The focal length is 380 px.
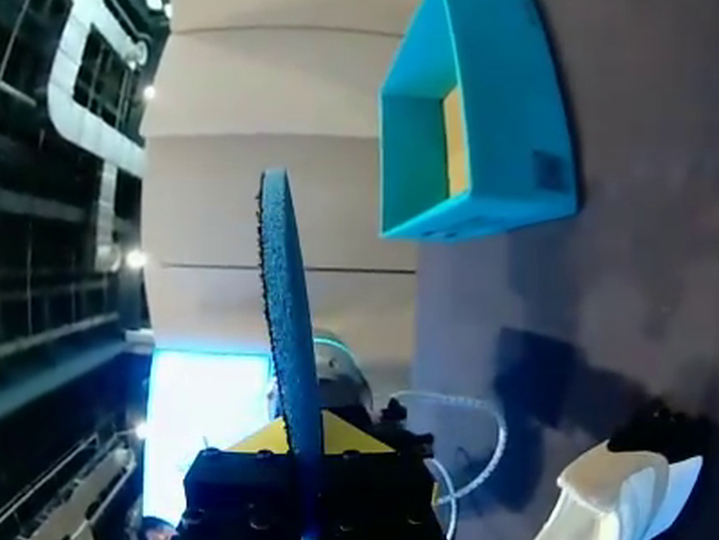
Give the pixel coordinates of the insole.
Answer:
(280,300)

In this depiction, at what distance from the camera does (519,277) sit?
0.484m

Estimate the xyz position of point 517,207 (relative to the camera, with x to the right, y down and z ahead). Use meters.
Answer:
(0.164, -0.064, 0.364)

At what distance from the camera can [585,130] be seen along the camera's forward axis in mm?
336

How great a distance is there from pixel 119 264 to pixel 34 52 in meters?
3.753

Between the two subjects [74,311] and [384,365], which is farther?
[74,311]

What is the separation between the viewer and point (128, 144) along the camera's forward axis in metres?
4.963

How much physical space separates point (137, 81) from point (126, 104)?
42.7 centimetres

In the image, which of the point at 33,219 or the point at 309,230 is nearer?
the point at 309,230

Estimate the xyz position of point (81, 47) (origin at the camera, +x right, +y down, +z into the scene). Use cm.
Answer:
(-349.4, -297.9, 328.7)

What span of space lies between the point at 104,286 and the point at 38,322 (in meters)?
1.527

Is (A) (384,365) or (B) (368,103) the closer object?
(B) (368,103)

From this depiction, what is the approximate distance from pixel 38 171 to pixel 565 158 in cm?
553.8

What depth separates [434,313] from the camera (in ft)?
2.633

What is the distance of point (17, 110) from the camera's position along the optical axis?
279.5cm

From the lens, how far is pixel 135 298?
5.530 m

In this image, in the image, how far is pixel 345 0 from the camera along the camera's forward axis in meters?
1.775

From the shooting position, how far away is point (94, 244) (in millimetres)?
4801
